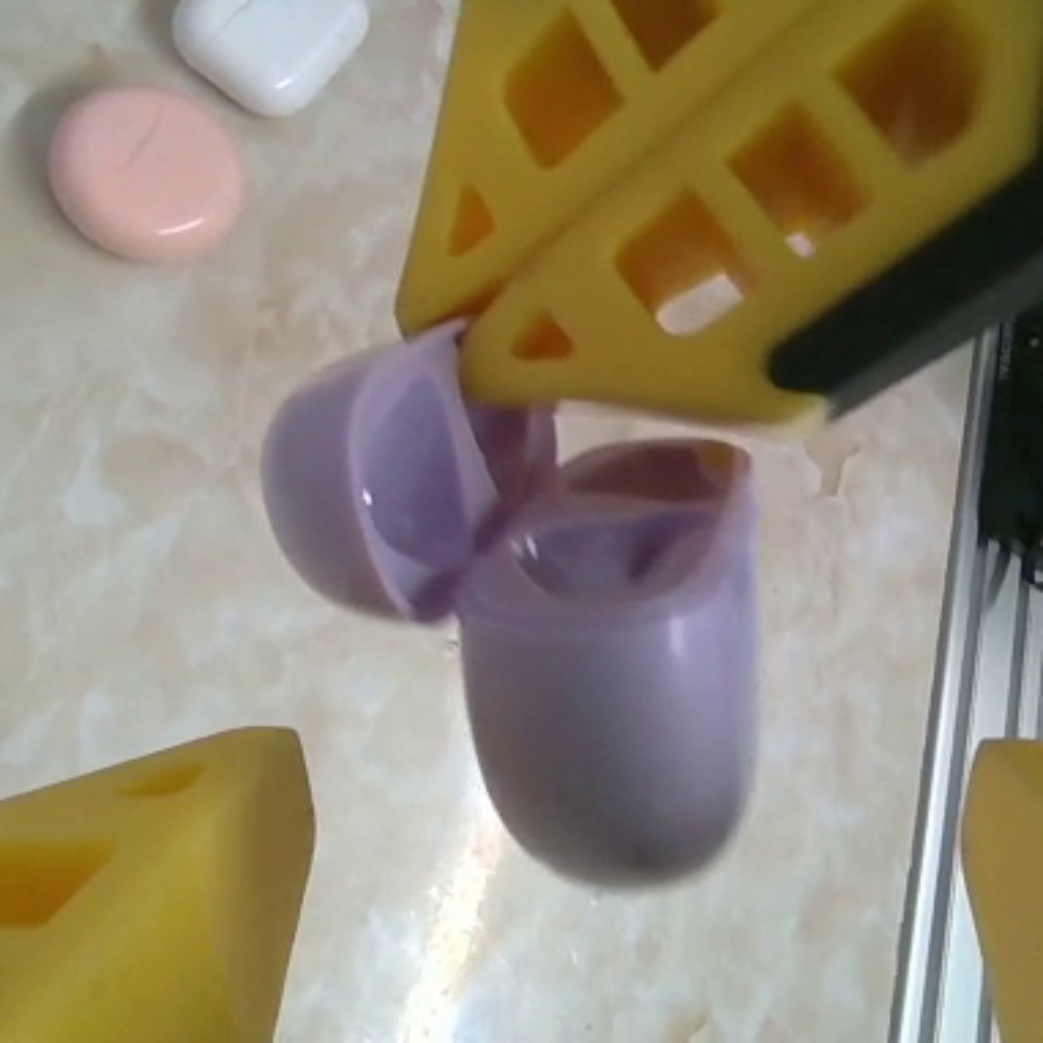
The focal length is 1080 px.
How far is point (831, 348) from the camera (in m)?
0.083
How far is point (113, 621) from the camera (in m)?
0.262
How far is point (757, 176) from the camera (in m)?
0.089
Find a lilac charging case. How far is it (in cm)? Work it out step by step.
Location: (380, 476)
Endpoints: (388, 350), (747, 790)
Apparent size = √((747 − 388)² + (790 − 350)²) = 568 px
Real size ≈ 4.5 cm
Depth = focal length × real size ÷ apparent size = 1080 × 4.5 ÷ 568 = 8.6 cm
